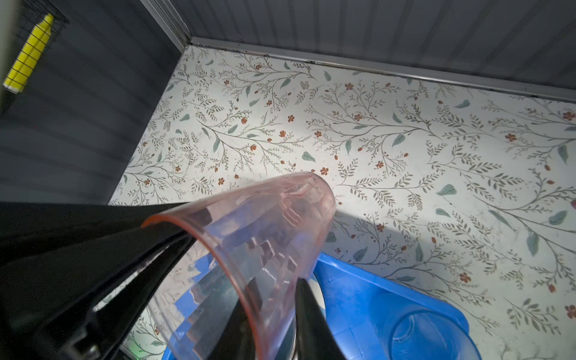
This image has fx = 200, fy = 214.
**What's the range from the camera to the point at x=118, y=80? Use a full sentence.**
Relative to the camera, the point at x=118, y=80 sits at a depth of 52.7 cm.

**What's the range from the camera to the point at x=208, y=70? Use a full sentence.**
Relative to the camera, the point at x=208, y=70 sits at a depth of 56.7 cm.

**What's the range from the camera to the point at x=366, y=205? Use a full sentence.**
Relative to the camera, the point at x=366, y=205 sits at a depth of 38.7 cm.

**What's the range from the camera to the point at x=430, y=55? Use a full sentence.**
Relative to the camera, the point at x=430, y=55 sits at a depth of 41.8 cm.

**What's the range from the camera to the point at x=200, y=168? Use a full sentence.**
Relative to the camera, the point at x=200, y=168 sits at a depth of 49.3 cm.

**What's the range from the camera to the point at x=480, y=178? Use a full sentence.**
Relative to the camera, the point at x=480, y=178 sits at a depth of 35.4 cm.

